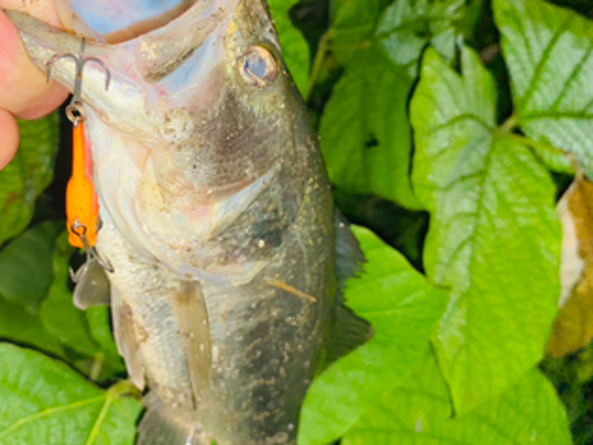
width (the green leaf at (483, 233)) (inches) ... 1.7
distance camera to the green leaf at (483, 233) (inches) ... 9.0
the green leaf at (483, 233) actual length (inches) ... 4.3
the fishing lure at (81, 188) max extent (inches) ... 1.3
